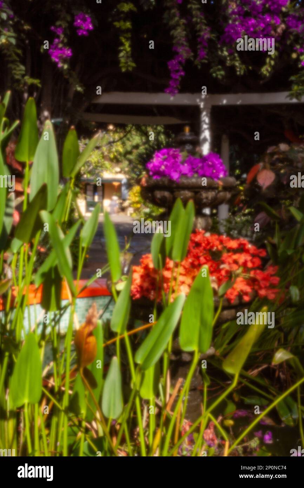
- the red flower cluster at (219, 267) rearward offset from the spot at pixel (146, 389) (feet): 3.8
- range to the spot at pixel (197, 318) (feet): 10.9
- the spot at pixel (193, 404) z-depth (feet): 15.6
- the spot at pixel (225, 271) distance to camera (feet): 14.9
